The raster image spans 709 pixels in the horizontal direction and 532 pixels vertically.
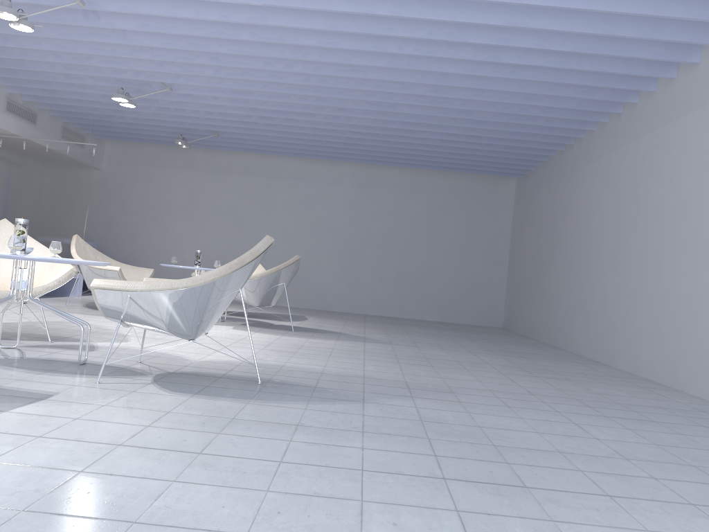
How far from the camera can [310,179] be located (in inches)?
410

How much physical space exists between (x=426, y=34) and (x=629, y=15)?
1429mm

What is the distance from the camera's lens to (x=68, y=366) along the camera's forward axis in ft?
10.1

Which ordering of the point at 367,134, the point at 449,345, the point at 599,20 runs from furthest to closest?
1. the point at 367,134
2. the point at 449,345
3. the point at 599,20

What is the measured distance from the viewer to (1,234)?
4.18 m

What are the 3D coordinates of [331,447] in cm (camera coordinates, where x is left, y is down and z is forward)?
(8, 62, 209)

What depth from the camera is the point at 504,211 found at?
1033 centimetres

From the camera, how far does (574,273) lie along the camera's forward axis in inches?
275

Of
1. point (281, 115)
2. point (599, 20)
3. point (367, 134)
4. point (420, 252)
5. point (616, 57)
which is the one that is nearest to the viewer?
point (599, 20)

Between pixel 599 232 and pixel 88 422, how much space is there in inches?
217

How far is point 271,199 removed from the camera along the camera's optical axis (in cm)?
1041

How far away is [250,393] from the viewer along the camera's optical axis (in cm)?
285

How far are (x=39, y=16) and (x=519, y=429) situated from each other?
16.3 ft

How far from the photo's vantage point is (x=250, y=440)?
6.83 feet

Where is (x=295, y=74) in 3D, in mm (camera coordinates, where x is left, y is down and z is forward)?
(589, -1905, 6109)

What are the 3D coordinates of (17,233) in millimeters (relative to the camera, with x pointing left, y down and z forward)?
(1715, -164, 3127)

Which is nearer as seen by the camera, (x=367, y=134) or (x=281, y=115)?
(x=281, y=115)

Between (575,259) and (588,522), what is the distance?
5751 mm

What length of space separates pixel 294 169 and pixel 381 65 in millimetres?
5178

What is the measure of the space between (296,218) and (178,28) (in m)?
5.46

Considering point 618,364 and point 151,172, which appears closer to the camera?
point 618,364

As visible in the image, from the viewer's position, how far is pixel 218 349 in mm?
4250

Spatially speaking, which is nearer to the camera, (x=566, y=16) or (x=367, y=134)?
(x=566, y=16)
